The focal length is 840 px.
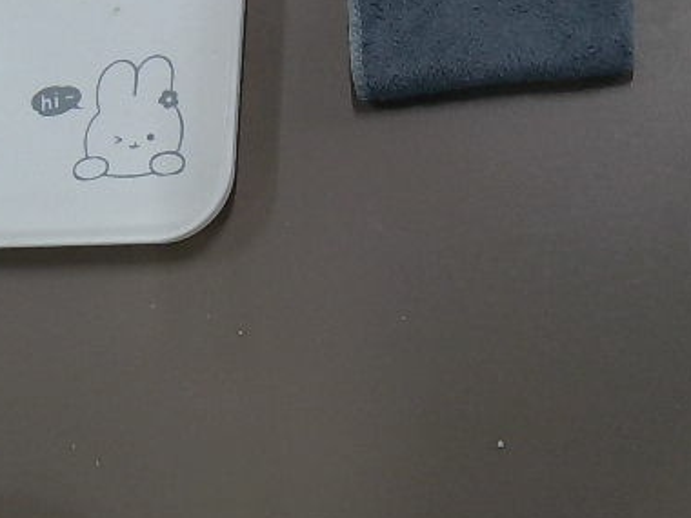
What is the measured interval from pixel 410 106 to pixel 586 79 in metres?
0.08

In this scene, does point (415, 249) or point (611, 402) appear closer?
point (611, 402)

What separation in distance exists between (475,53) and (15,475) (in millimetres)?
285

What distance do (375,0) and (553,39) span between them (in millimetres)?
83

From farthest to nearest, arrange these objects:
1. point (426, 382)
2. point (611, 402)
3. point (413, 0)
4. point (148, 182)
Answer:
point (148, 182) → point (413, 0) → point (426, 382) → point (611, 402)

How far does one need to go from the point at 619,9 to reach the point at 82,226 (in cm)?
26.5

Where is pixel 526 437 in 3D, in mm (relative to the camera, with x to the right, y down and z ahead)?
(73, 72, 335)

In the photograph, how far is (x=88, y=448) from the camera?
386 millimetres

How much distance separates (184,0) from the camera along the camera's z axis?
0.43 metres

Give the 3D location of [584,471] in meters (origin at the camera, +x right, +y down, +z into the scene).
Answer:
(0.094, 0.083, 0.326)

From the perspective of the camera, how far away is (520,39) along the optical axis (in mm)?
363

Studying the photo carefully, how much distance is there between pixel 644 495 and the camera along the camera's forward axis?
1.046ft

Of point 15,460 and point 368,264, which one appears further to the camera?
point 15,460

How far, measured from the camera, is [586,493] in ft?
1.06

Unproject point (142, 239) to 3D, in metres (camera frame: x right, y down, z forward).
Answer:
(-0.094, -0.009, 0.390)

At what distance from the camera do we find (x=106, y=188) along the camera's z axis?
41.2 cm

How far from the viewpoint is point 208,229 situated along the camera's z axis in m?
0.40

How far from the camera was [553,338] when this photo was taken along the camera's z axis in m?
0.34

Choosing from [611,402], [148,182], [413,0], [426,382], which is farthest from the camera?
[148,182]

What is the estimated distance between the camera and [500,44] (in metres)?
0.36

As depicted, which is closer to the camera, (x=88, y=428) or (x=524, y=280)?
(x=524, y=280)

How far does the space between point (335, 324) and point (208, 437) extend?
76mm

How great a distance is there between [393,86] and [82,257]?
0.560 feet
